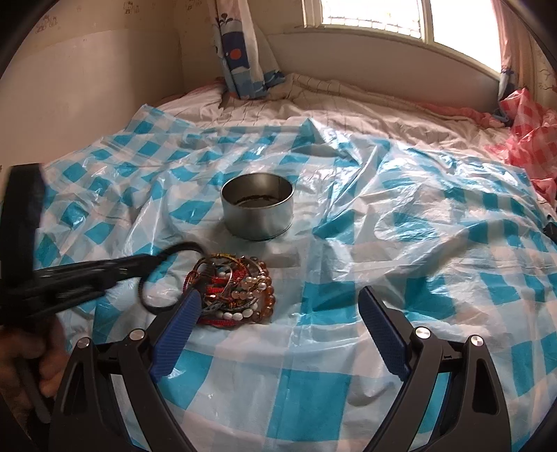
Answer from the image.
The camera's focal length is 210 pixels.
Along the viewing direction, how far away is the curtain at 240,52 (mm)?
685 mm
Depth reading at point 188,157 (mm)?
499 mm
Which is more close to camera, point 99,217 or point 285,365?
point 285,365
